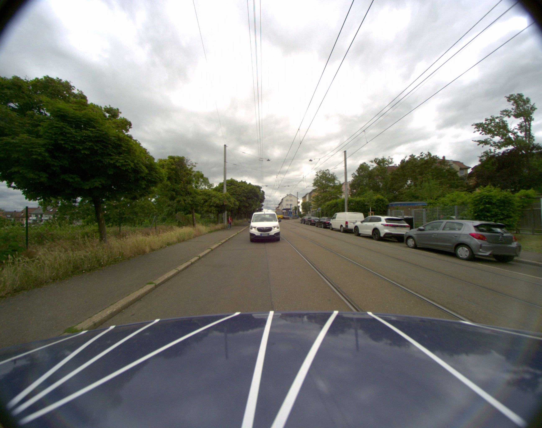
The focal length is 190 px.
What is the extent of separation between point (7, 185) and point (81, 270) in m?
2.48

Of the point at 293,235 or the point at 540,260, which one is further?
the point at 293,235

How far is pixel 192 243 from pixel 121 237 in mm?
3630

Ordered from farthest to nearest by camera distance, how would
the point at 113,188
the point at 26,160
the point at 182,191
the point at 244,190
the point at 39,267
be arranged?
the point at 244,190, the point at 182,191, the point at 113,188, the point at 39,267, the point at 26,160

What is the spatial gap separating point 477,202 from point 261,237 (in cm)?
1229

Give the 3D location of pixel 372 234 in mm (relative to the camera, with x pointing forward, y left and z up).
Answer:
(12711, -6685, -1230)

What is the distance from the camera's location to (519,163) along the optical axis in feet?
126

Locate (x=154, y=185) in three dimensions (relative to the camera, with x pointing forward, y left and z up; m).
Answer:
(6.11, 3.77, 1.00)

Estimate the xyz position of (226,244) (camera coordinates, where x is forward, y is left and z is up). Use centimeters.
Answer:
(1181, 283, -174)

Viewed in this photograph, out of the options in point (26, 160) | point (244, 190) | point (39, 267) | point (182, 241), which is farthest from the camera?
point (244, 190)

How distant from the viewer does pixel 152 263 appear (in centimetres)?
664

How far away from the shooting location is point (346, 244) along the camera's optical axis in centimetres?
1066

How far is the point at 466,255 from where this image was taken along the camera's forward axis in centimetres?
691

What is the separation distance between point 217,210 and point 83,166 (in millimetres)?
13830

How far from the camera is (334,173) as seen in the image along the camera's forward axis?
4400cm

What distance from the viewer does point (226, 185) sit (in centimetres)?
2546

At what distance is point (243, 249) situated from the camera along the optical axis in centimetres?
966

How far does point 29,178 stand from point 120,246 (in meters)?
3.46

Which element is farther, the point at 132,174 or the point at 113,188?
the point at 113,188

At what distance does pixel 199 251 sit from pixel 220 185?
22.5 metres

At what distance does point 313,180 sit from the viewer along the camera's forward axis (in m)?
43.5

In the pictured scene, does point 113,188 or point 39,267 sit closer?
point 39,267

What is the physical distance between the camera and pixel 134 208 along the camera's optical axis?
18485 millimetres
